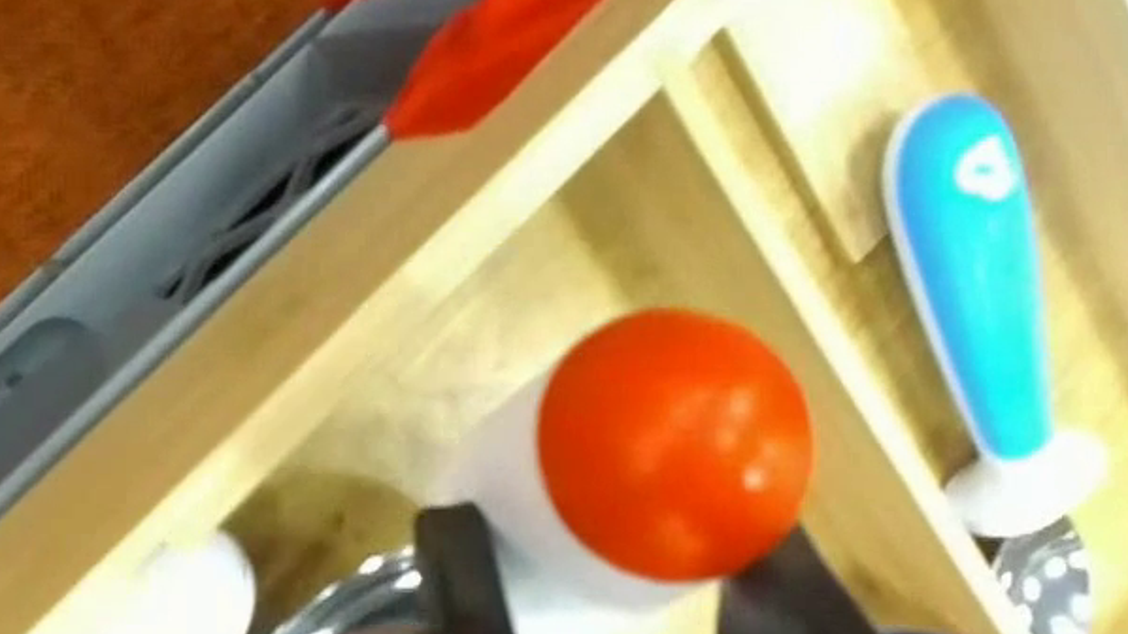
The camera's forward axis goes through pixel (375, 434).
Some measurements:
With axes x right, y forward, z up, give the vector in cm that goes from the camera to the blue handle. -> (10.3, 24.1, 4.3)
